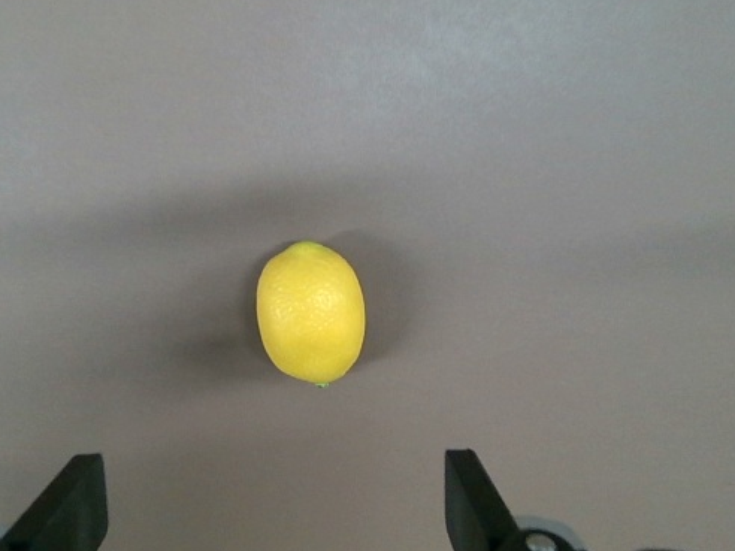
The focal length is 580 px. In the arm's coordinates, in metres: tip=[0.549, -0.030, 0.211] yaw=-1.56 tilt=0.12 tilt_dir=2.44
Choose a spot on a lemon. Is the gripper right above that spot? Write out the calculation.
Lemon: pixel (312, 320)
Spot straight below the gripper: (315, 291)
Offset right in the image ≈ -0.002 m
Offset up in the image ≈ -0.017 m
Image right, in the arm's axes = (cos(yaw), sin(yaw)) = (cos(-1.56), sin(-1.56)) = (0.011, -1.000)
Image up, in the arm's axes = (-sin(yaw), cos(yaw)) = (1.000, 0.011)
Move = offset right × image right + offset up × image up = -0.002 × (0.011, -1.000) + (-0.017) × (1.000, 0.011) = (-0.017, 0.002) m
Goal = tip + move = (0.549, -0.030) + (-0.017, 0.002) = (0.532, -0.028) m
Length of the move = √((-0.017)² + 0.002²) = 0.017 m
Lined up (within 0.02 m)? 0.017 < 0.02, so yes
